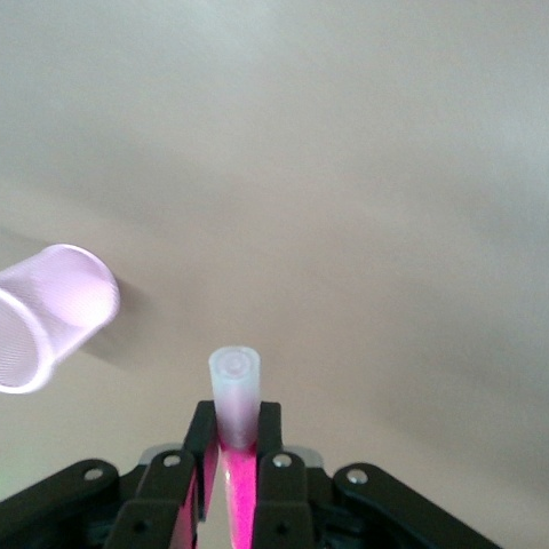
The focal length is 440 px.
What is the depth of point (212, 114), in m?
0.317
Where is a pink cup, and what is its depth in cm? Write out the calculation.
Location: (28, 315)
Edges: (10, 268), (52, 371)
Apparent size = √((52 - 10)² + (371 - 268)²) = 111 px
Actual size ≈ 8.2 cm
Depth = focal length · actual size / apparent size = 440 · 8.2 / 111 = 32.5 cm
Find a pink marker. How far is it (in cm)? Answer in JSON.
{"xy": [235, 402], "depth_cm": 14.4}
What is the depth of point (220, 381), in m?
0.142
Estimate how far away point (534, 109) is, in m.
0.270
